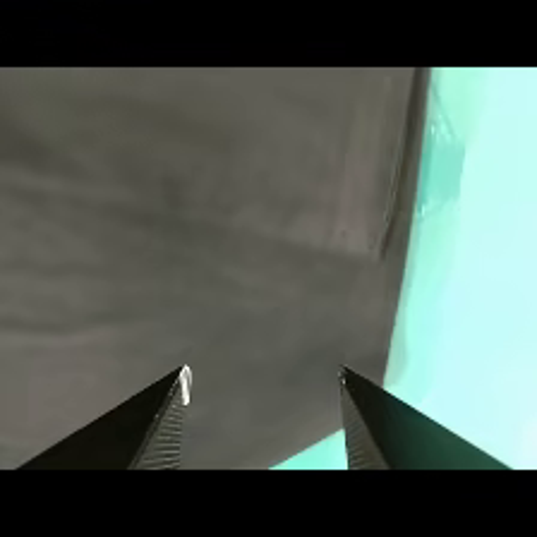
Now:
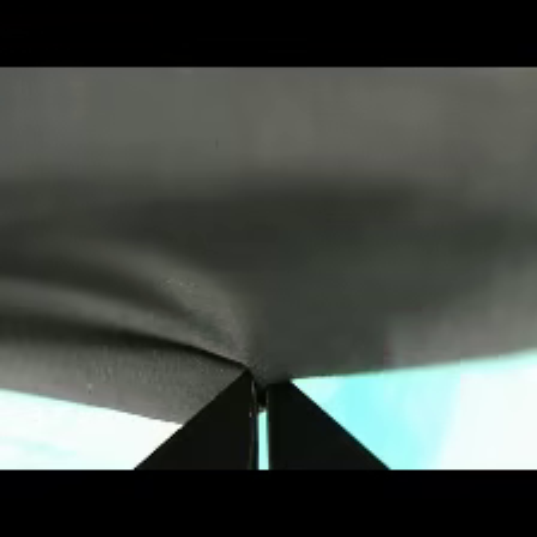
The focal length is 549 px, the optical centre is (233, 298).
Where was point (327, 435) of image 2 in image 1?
on the gripper
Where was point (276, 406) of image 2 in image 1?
on the gripper
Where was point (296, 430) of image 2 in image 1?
on the gripper
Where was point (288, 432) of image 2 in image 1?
on the gripper
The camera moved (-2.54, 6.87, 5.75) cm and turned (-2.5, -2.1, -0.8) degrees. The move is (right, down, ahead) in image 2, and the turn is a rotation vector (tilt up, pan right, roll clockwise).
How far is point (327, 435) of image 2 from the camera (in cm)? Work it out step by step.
Match in image 1: it moves with the camera, so can't triangulate
Depth ≈ 11.7 cm
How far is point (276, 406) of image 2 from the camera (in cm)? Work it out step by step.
Match in image 1: it moves with the camera, so can't triangulate
Depth ≈ 13.5 cm
